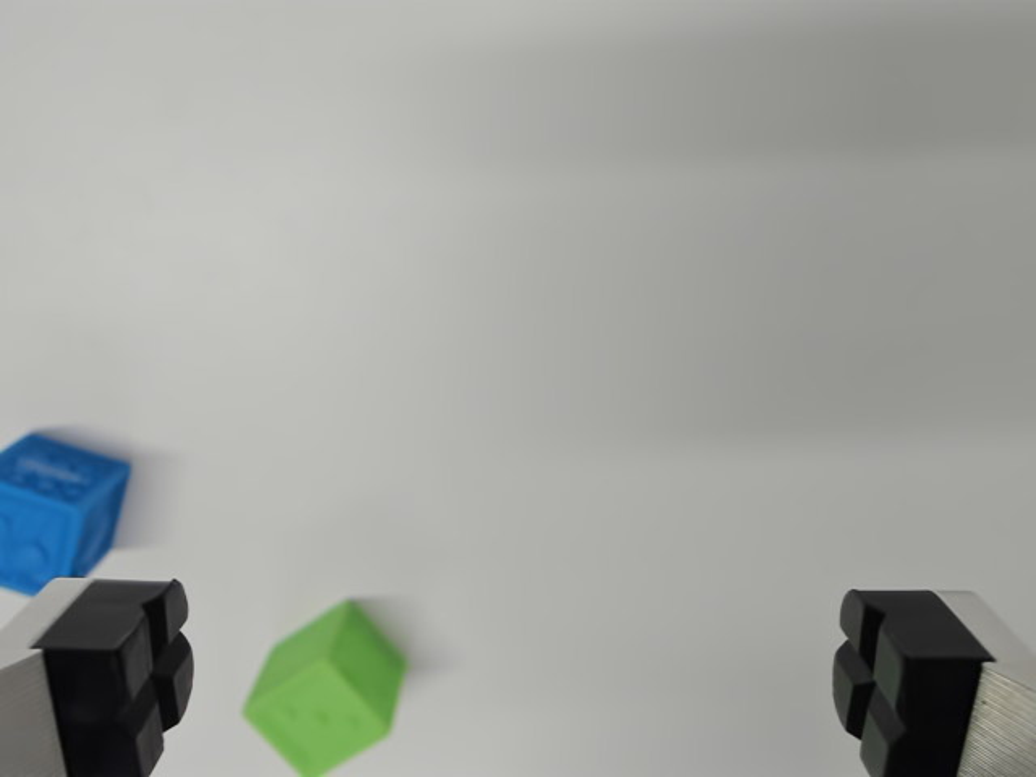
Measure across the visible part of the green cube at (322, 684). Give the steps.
Actual size: about 7.6 cm
Edges: (283, 639), (373, 744)
Size in pixels = sqrt((373 - 283)^2 + (744 - 639)^2) = 138 px
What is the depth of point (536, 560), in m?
0.443
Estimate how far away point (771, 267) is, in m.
0.395
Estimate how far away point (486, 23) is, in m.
0.362
